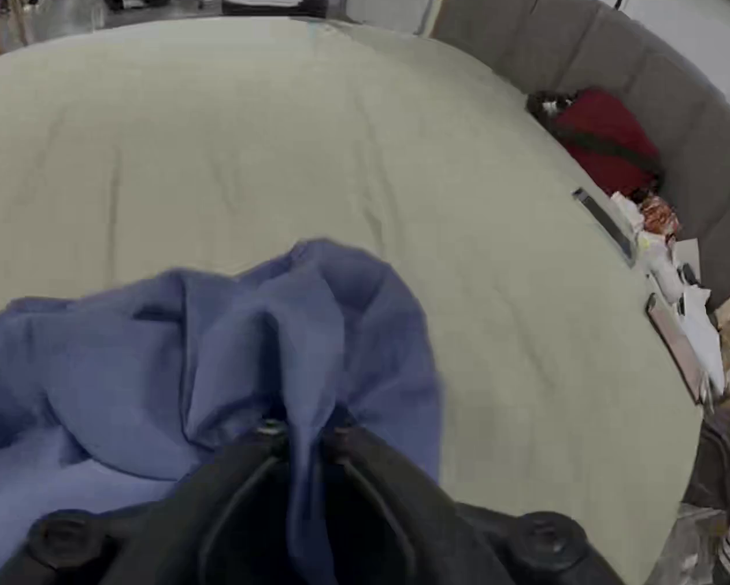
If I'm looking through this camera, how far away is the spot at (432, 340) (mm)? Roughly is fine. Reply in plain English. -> About 205 mm.
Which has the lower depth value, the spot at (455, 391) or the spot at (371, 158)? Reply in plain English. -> The spot at (455, 391), it seems.
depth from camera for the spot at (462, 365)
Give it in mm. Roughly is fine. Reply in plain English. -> Approximately 203 mm.
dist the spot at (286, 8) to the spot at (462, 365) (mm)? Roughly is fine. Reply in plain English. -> That's roughly 2297 mm.
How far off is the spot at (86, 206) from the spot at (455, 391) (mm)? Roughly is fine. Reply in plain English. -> Estimated: 279 mm.
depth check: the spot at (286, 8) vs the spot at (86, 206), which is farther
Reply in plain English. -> Probably the spot at (286, 8).
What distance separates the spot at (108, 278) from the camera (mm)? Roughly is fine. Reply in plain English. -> 153 mm, roughly.
